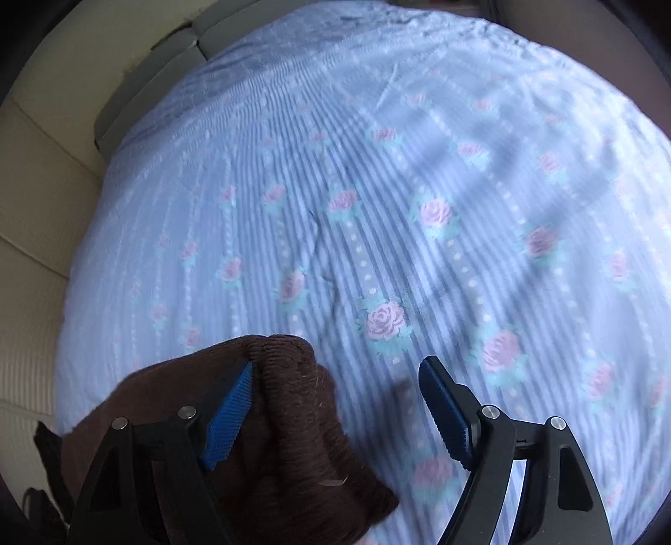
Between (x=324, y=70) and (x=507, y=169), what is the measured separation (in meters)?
0.357

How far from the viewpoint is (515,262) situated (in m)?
0.133

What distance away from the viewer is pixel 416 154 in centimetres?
18.8

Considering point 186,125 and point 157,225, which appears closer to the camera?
point 157,225

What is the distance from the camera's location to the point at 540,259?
0.127 meters

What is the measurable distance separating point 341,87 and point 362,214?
240mm

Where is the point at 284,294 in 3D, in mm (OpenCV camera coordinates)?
(-38, 4, 184)

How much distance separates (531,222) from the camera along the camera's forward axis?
0.136 m

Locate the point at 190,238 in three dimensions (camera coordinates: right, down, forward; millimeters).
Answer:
(-168, -58, 257)

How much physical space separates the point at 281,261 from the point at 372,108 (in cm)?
19.7

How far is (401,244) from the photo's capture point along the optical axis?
0.165 meters

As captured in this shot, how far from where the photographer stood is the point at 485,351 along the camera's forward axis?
125mm

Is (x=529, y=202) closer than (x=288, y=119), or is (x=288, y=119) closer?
(x=529, y=202)

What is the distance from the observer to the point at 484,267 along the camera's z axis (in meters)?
0.140

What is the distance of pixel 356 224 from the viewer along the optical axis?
0.600ft

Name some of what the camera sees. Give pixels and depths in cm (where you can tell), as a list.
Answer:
- beige padded headboard (38, 210)
- bed (378, 189): 18.8 cm

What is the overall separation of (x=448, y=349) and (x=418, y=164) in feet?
0.472
